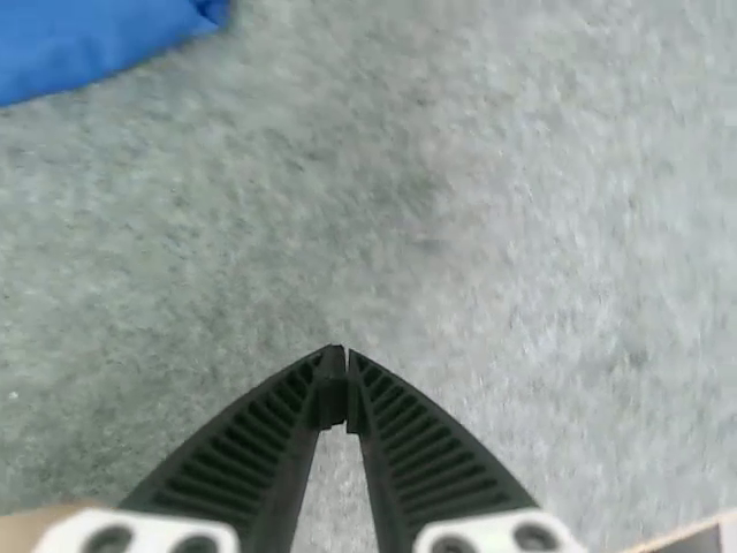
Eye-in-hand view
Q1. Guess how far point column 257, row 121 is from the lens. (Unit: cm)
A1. approximately 20.7 centimeters

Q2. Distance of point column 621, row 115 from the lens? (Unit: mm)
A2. approximately 268 millimeters

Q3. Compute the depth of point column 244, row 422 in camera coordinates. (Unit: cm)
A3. approximately 10.2 centimeters

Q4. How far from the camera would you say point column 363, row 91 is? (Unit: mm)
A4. approximately 221 millimeters

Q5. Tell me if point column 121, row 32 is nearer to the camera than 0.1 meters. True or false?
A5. false

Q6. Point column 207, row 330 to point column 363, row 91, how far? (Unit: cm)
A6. approximately 11.8 centimeters

